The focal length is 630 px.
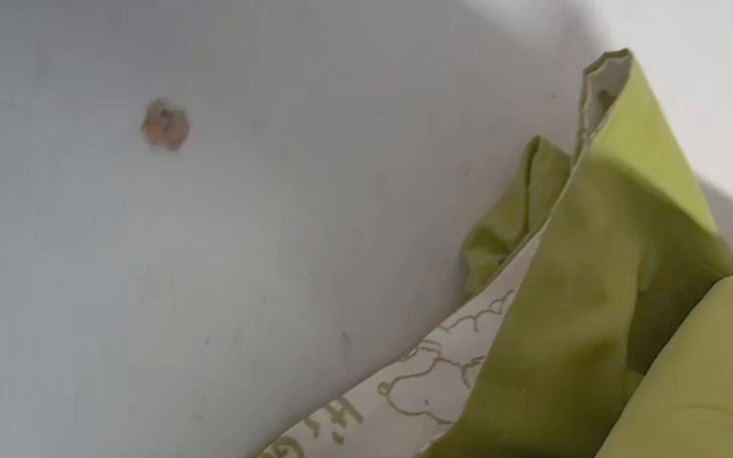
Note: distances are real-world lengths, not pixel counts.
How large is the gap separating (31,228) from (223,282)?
0.043m

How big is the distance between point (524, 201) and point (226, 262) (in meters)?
0.114

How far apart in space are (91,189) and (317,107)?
0.066 metres

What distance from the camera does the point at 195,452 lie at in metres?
0.220

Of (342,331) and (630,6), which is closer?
(342,331)

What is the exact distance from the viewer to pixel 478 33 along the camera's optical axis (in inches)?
10.50

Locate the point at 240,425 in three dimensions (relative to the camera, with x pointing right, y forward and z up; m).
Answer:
(-0.039, 0.227, -0.061)

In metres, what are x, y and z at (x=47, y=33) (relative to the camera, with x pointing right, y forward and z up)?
(-0.068, 0.207, 0.040)

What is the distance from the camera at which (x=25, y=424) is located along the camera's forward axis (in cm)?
20.3

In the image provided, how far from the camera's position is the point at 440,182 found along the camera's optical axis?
262mm

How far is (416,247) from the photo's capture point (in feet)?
0.844

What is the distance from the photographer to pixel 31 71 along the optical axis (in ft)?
0.674

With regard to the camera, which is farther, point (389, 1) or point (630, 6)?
point (630, 6)

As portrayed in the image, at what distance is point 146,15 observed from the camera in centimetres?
21.7

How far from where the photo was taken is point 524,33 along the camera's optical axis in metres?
0.277

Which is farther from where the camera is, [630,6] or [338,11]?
[630,6]

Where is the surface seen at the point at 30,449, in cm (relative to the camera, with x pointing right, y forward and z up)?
(-8.2, 20.4, -5.6)

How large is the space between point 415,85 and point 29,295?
129 millimetres

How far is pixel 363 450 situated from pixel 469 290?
0.075 metres

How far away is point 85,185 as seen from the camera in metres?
0.210

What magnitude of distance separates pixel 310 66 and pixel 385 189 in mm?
42
